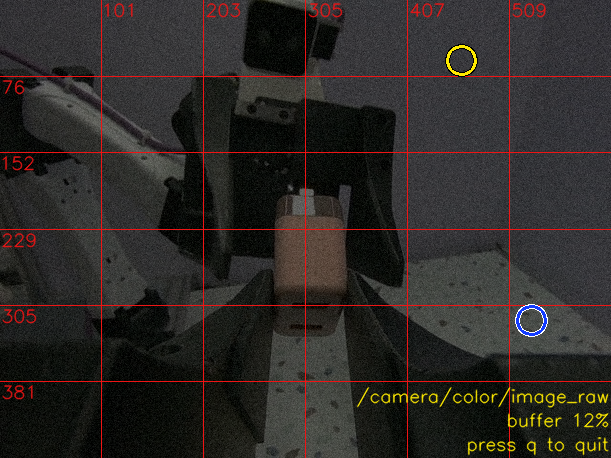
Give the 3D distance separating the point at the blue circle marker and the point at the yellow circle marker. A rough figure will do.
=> About 508 millimeters apart.
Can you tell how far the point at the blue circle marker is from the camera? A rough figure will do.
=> The camera is 659 millimeters from the point at the blue circle marker.
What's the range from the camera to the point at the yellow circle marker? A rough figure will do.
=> Estimated at 731 millimeters.
